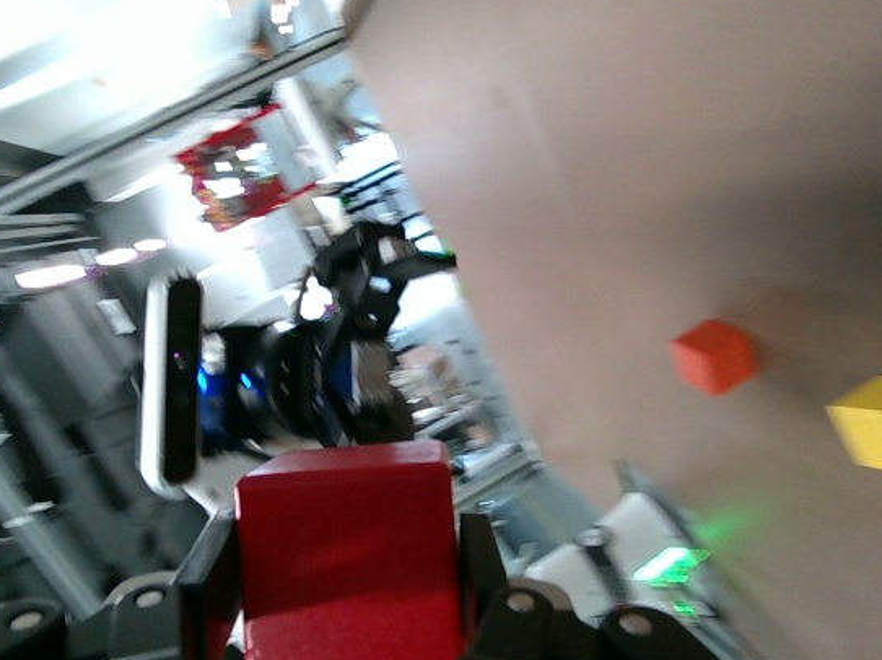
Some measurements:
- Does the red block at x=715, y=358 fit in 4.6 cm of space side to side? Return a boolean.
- False
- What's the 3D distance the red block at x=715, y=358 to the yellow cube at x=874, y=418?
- 16.6 cm
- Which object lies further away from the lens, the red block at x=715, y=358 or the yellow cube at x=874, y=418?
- The red block
